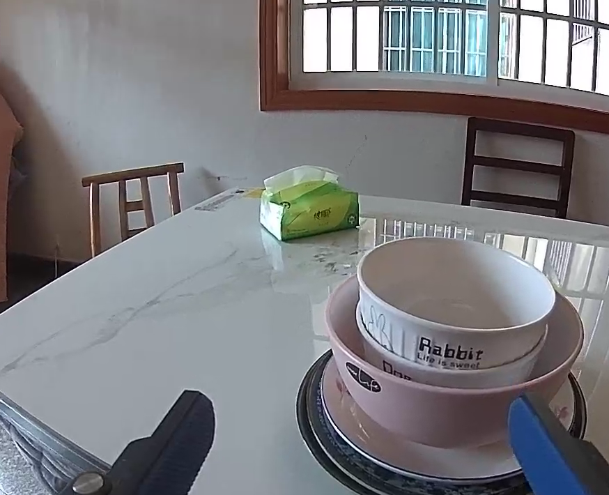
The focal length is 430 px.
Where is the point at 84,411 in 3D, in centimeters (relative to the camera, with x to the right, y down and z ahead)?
(-18.7, 13.0, 30.3)

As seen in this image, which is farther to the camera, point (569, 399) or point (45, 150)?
point (45, 150)

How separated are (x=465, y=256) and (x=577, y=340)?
98mm

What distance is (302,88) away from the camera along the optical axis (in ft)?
4.662

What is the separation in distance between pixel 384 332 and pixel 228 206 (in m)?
0.663

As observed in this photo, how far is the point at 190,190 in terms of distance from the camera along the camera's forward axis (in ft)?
5.447

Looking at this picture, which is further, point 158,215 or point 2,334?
point 158,215

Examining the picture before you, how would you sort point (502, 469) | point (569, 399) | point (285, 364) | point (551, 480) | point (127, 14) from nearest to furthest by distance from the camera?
point (551, 480) < point (502, 469) < point (569, 399) < point (285, 364) < point (127, 14)

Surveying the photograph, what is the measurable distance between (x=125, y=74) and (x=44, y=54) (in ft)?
2.104

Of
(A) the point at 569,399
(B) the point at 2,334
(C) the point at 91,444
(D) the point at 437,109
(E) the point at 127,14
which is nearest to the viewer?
(A) the point at 569,399

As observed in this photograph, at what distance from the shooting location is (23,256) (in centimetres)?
227.4

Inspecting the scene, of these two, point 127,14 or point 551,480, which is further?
point 127,14

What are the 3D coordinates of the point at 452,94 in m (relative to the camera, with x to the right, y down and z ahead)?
(0.442, -0.478, 1.200)

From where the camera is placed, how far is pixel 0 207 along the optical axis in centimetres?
175.8

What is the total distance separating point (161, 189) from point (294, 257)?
3.991 ft

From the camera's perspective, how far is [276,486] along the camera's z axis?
237mm

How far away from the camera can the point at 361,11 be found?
1.411 meters

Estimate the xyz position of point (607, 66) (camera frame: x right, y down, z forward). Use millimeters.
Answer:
(1050, -677, 1142)

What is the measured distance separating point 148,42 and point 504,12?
4.415 ft

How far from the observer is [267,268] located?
54.8cm

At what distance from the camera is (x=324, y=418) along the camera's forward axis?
10.12 inches

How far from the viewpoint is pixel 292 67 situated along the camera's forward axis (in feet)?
4.832

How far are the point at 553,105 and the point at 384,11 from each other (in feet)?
2.286
